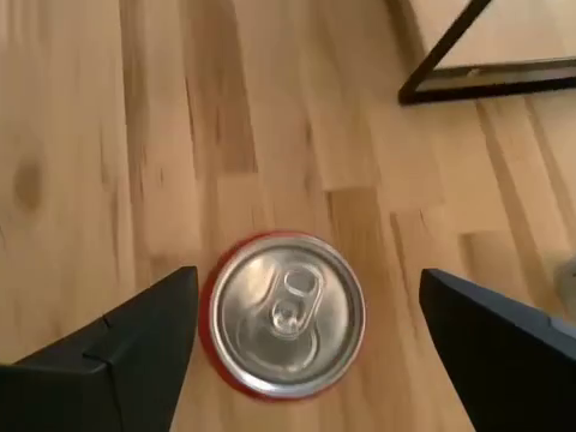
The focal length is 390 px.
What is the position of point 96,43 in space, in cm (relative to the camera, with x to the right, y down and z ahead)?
(-14.1, -12.7, 28.4)

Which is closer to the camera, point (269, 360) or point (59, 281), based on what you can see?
point (269, 360)

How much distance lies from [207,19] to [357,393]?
0.290 m

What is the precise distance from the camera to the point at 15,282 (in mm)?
237

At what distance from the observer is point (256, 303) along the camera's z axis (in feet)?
0.435

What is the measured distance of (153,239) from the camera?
0.254 metres

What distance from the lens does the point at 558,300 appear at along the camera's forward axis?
0.907 feet

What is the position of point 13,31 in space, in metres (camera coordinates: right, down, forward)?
(-0.200, -0.134, 0.278)

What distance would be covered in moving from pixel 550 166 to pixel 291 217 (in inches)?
8.23

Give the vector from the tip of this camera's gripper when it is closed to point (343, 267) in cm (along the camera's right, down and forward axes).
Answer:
(1.1, -0.1, 3.0)

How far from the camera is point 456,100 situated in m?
0.309

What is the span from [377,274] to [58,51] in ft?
0.914

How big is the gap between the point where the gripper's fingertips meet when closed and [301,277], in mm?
28

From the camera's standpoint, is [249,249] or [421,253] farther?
[421,253]

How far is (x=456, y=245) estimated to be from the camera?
0.913 feet

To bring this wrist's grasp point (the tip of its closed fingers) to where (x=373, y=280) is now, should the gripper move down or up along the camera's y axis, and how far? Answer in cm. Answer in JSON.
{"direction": "down", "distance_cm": 2.5}

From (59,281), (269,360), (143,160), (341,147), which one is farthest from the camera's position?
(341,147)

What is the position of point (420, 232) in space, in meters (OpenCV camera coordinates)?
(0.094, 0.012, 0.278)

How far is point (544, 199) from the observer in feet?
0.970

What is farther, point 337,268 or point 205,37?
point 205,37

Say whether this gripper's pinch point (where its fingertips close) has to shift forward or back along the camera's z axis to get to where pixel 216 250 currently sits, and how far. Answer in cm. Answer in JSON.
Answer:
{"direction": "forward", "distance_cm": 14.8}

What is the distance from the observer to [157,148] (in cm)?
27.0

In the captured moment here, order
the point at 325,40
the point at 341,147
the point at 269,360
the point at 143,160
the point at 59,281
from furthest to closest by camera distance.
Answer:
the point at 325,40 > the point at 341,147 > the point at 143,160 > the point at 59,281 > the point at 269,360

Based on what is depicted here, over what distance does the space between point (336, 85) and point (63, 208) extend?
213mm

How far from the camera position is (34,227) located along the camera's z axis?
0.247 m

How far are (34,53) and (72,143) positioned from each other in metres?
0.077

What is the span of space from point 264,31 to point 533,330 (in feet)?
0.962
